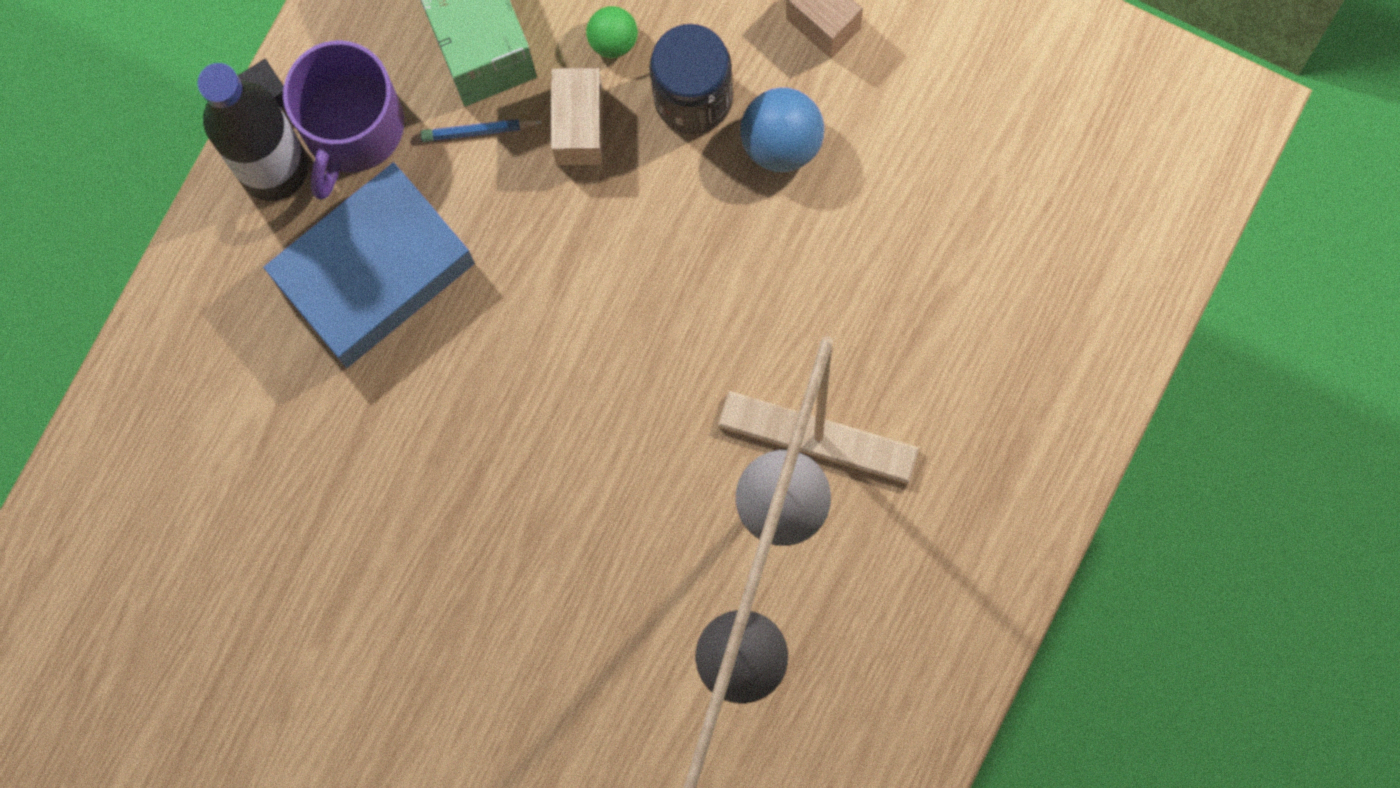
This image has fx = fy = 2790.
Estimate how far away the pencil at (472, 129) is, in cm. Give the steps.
Actual span ≈ 9.9 cm
Edge pixels: (421, 136), (541, 122)
Apparent span = √((541 - 421)² + (136 - 122)²) = 121 px
Depth = focal length × actual span / apparent span = 2790 × 9.9 / 121 = 228.3 cm
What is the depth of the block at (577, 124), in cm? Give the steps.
Actual span ≈ 7.7 cm
Edge pixels: (577, 69), (577, 164)
Apparent span = 164 - 69 = 95 px
Depth = focal length × actual span / apparent span = 2790 × 7.7 / 95 = 226.1 cm
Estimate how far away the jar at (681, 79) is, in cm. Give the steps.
Actual span ≈ 6.5 cm
Edge pixels: (650, 79), (732, 79)
Apparent span = 732 - 650 = 82 px
Depth = focal length × actual span / apparent span = 2790 × 6.5 / 82 = 221.2 cm
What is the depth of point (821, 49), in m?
2.304
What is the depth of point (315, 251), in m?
2.238
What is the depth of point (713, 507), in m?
2.237
